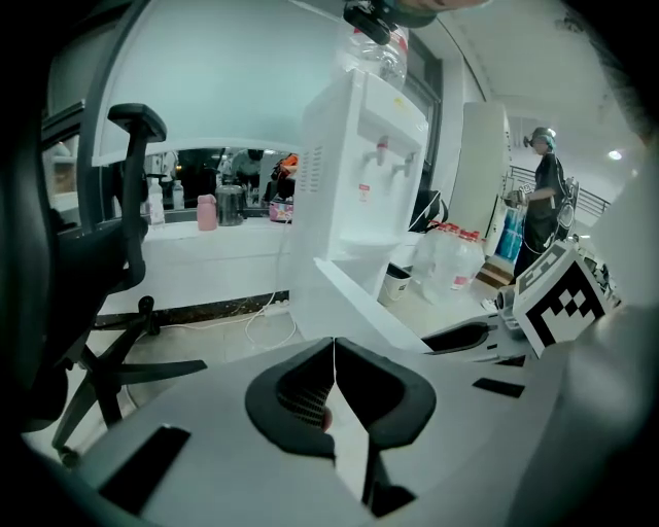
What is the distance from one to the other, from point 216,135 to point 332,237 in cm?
82.2

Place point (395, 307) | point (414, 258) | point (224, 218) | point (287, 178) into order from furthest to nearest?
point (414, 258), point (395, 307), point (287, 178), point (224, 218)

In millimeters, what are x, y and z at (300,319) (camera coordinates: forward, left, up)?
(563, 116, -220)

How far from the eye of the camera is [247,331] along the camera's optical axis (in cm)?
54.9

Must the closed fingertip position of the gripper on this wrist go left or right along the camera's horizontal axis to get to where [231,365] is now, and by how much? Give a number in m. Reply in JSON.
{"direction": "left", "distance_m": 0.061}

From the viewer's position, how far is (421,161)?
0.371 metres

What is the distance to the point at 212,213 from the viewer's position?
1.643 feet

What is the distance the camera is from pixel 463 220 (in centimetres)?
115.6

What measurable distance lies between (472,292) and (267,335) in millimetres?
1578

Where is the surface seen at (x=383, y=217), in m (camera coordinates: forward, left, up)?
(0.424, -0.152, 0.127)

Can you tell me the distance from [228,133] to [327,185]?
734 millimetres

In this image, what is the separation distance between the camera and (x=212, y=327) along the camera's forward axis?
52.3cm

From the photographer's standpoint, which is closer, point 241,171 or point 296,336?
point 296,336

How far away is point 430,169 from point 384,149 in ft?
5.128

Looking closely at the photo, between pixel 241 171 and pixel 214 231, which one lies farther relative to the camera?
pixel 241 171

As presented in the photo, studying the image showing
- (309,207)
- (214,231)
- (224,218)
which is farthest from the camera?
(224,218)

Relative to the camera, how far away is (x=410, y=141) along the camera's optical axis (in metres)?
0.322

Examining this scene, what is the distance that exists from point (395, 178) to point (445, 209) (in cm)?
108.2

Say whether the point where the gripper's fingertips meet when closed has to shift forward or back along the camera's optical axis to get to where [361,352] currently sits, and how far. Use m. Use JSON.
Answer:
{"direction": "back", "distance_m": 0.028}

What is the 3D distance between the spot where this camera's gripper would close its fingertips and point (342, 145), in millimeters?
310

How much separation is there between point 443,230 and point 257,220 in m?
1.230

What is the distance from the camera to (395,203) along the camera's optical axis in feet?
1.390

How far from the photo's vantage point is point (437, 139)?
1.156 meters

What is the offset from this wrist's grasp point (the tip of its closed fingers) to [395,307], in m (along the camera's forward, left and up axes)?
(0.728, -0.368, -0.209)

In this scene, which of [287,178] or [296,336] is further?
[287,178]

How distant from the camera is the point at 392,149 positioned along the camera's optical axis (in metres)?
0.341

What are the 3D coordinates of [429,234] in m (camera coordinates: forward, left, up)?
(1.093, -0.780, 0.219)
